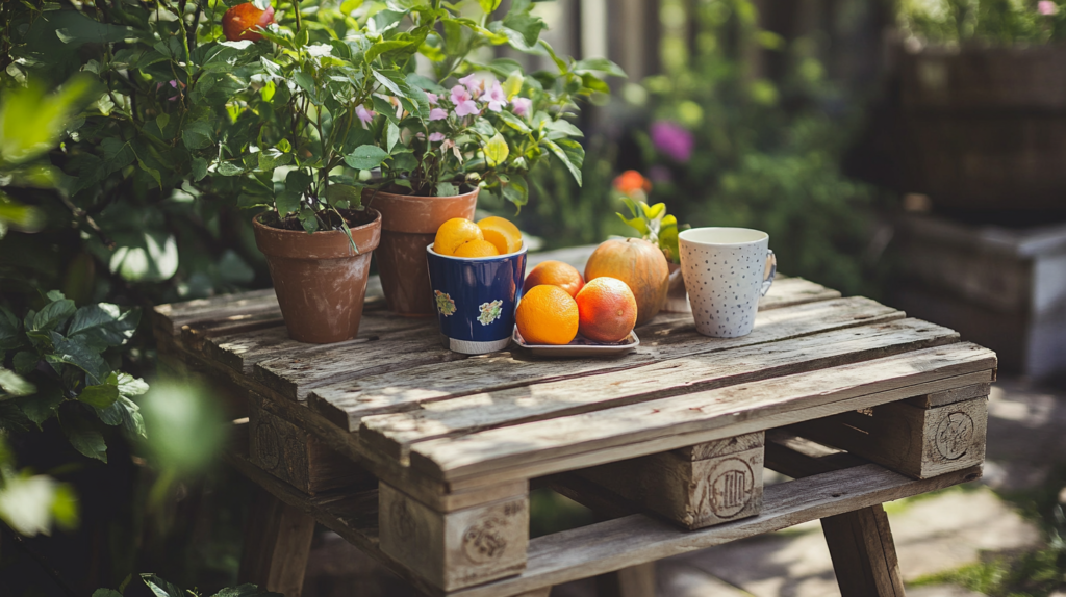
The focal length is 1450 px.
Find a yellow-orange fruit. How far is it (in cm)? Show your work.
Position in the image: (633, 271)
Edges: (601, 243), (665, 300)
Span in the image = sqrt((665 - 601)^2 + (300 - 243)^2) = 86 px
Physical span: about 9.2 cm
Depth = focal length * physical span / span in the image = 1450 * 9.2 / 86 = 155.1 cm
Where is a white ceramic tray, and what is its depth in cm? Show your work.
Position in the image: (580, 347)
Edges: (515, 342), (638, 345)
Span in the image = sqrt((638 - 515)^2 + (345 - 342)^2) = 123 px
Physical span: about 12.4 cm
Depth = focal length * physical span / span in the image = 1450 * 12.4 / 123 = 146.2 cm
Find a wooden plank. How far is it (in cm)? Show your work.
Position in the image: (646, 382)
Edges: (360, 433), (948, 331)
Span in the image = sqrt((948 - 360)^2 + (433 - 331)^2) = 597 px
Physical span: about 57.4 cm
Depth = focal length * physical span / span in the image = 1450 * 57.4 / 597 = 139.4 cm
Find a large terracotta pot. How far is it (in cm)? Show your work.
Position in the image: (320, 278)
Edges: (310, 234), (333, 341)
Span in the image = sqrt((333 - 310)^2 + (341 - 234)^2) = 109 px
Physical span: about 11.3 cm
Depth = focal length * physical span / span in the image = 1450 * 11.3 / 109 = 150.3 cm
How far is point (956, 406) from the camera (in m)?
1.46
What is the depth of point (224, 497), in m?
2.00
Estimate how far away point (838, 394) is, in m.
1.38
